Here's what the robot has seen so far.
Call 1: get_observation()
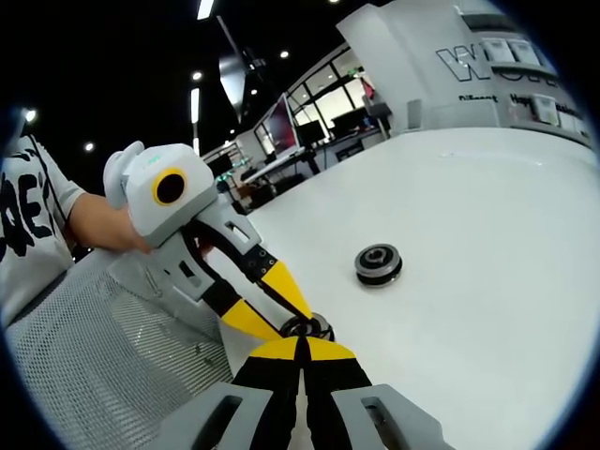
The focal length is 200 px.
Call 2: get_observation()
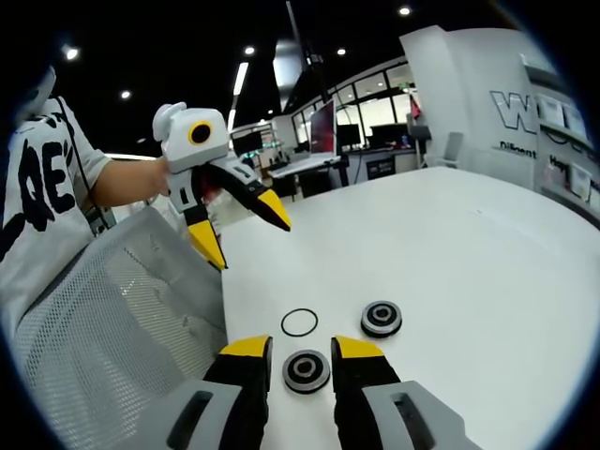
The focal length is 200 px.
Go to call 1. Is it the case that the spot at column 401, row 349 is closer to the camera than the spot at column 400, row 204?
Yes
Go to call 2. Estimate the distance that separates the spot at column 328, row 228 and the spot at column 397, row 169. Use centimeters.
They're about 201.1 centimeters apart.
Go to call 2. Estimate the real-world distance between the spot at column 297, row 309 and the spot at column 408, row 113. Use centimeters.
That's roughly 263.0 centimeters.
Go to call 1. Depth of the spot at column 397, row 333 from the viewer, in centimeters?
I'd say 11.6 centimeters.
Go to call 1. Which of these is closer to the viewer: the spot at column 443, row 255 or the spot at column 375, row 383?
The spot at column 375, row 383 is closest.
